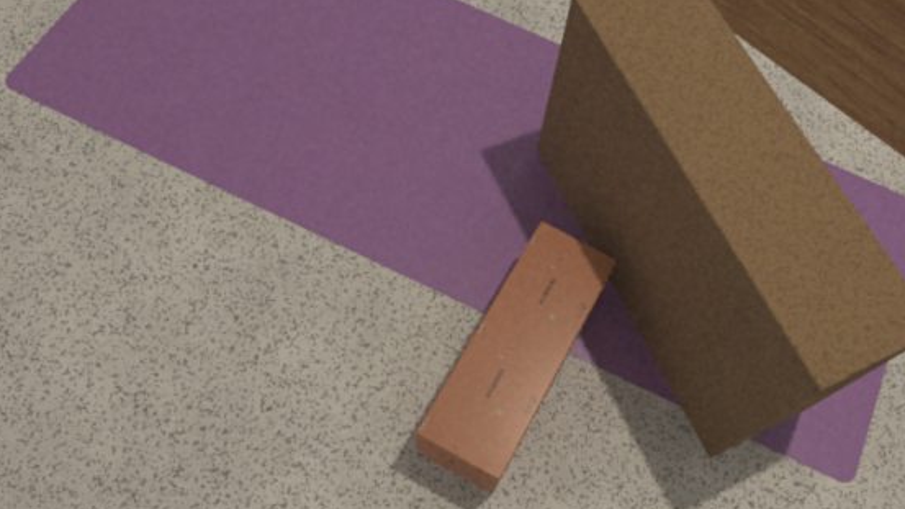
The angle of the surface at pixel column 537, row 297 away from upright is 90°.
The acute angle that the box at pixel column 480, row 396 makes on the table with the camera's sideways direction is 60°.
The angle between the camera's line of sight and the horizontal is 65°.
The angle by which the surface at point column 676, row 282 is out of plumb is 0°.
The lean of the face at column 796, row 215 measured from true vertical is 90°.
